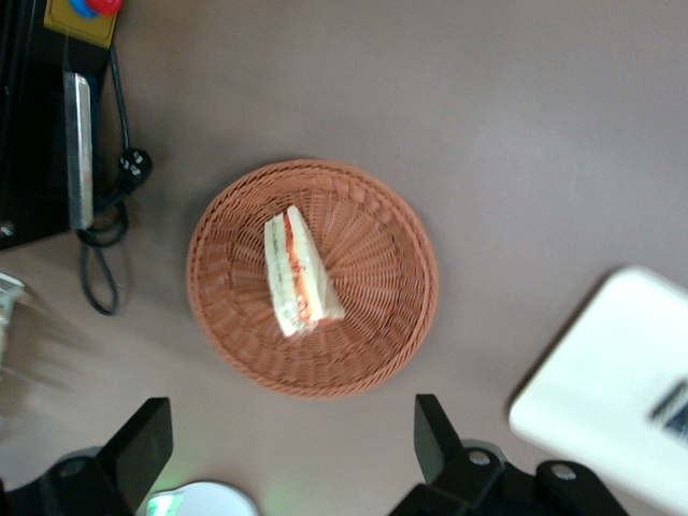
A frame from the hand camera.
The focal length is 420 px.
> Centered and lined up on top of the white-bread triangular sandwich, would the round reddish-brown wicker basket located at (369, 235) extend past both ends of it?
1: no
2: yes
2
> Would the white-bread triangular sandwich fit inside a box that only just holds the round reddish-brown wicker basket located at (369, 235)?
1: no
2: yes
2
